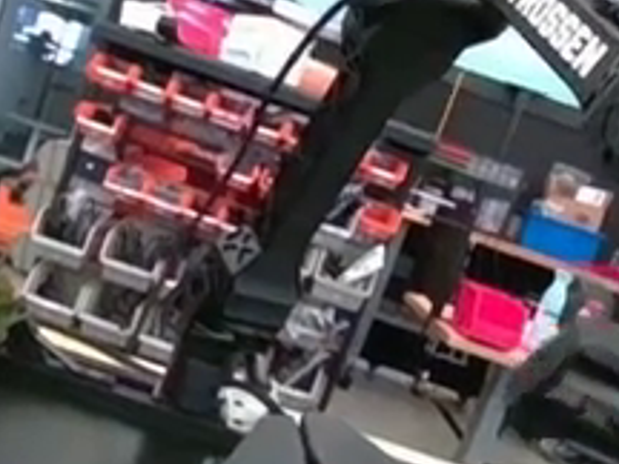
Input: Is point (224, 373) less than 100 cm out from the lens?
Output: Yes
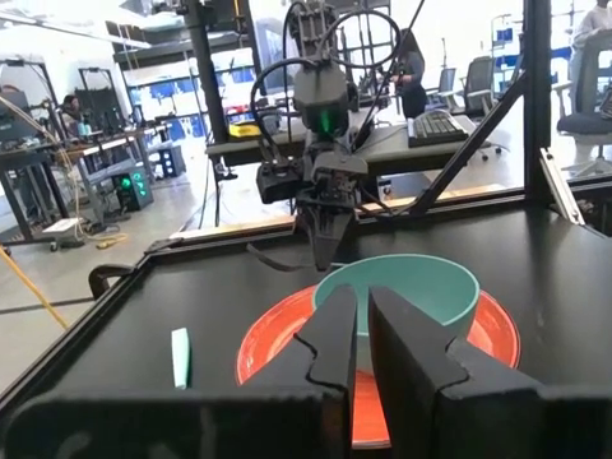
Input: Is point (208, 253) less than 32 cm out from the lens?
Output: No
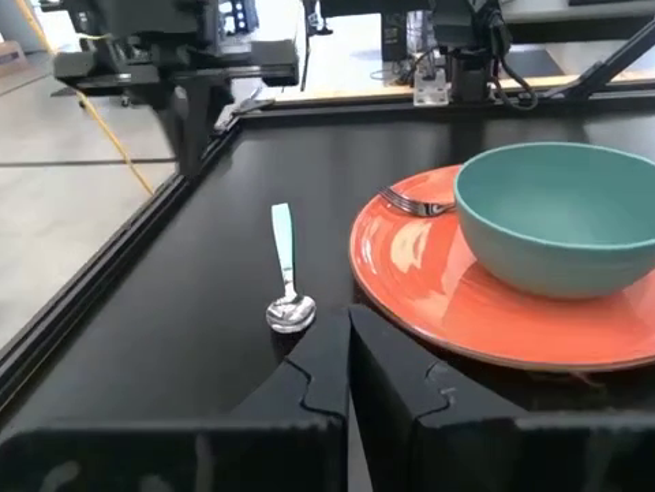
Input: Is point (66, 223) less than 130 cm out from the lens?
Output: No
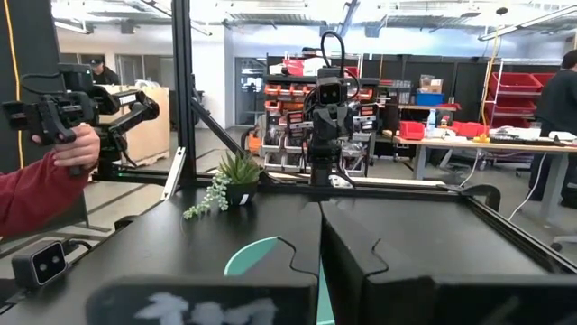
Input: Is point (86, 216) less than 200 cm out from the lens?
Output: No
